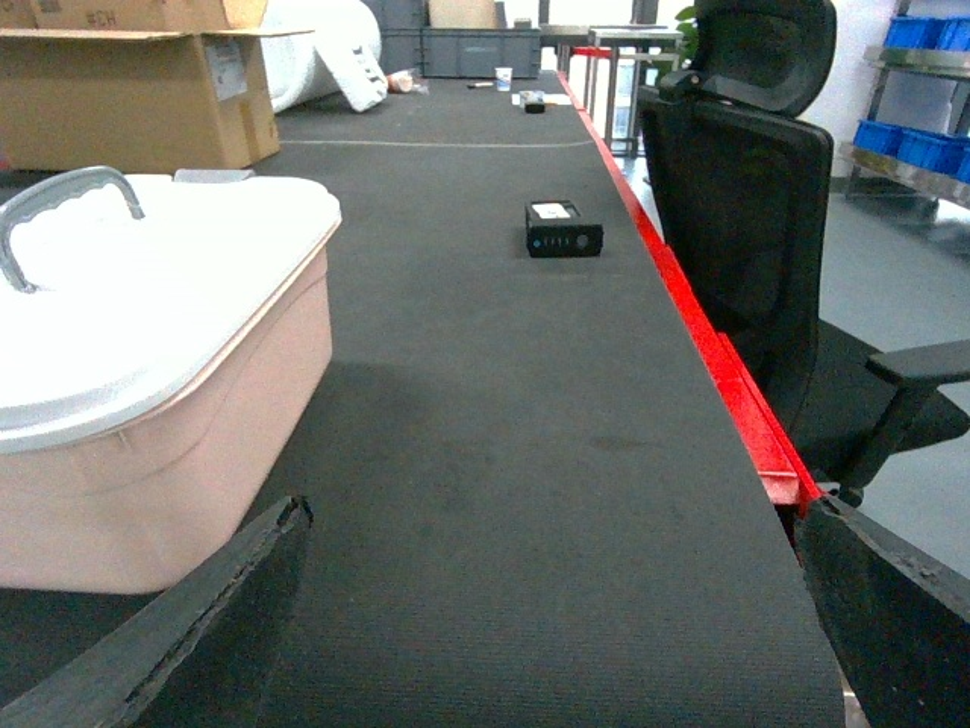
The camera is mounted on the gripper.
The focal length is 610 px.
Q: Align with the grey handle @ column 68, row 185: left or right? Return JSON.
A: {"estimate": "left"}
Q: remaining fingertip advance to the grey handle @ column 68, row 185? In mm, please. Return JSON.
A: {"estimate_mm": 278}
